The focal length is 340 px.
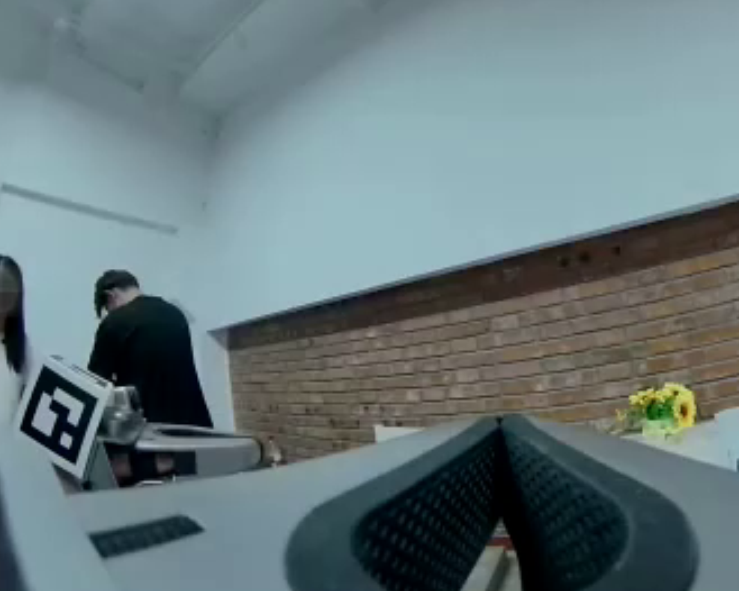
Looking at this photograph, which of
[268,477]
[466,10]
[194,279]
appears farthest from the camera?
[194,279]

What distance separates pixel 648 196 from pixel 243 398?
2.539 m

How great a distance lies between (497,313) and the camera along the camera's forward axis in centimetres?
118.7

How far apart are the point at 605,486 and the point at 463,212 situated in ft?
3.849

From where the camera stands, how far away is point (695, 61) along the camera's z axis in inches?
22.85

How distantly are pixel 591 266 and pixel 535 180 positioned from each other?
353 mm

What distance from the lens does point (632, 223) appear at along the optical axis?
2.510 ft

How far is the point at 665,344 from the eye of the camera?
0.772 metres

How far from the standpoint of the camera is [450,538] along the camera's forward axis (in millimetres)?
84

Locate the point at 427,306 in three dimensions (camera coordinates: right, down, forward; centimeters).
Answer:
(23.5, 4.8, 140.2)

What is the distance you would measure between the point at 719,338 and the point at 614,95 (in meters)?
0.880

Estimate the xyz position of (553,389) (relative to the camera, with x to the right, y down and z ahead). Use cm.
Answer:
(60.2, 34.3, 102.5)

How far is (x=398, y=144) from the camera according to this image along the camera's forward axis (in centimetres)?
138.3

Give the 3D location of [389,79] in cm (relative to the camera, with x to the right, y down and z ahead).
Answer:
(3.6, -102.0, 147.0)

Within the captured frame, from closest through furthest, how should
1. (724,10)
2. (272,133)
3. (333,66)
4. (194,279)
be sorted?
1. (724,10)
2. (333,66)
3. (272,133)
4. (194,279)

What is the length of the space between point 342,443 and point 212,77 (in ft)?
8.642

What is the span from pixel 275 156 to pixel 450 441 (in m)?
2.232

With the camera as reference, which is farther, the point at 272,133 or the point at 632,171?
the point at 272,133

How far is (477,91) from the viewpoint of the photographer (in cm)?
113.9

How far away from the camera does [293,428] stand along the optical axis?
199.4 cm

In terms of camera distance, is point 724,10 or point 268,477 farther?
point 724,10

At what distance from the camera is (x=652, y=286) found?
0.807 meters
